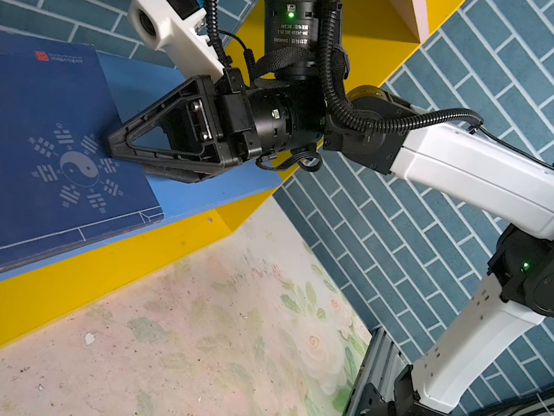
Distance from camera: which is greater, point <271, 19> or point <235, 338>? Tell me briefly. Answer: Point <235, 338> is the farther one.
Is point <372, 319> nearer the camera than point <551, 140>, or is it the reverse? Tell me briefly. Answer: It looks like point <551, 140> is nearer.
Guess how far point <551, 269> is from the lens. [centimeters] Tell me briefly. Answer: Looks like 30.9 cm.
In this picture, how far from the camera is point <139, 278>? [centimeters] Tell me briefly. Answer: Depth: 43.8 cm.
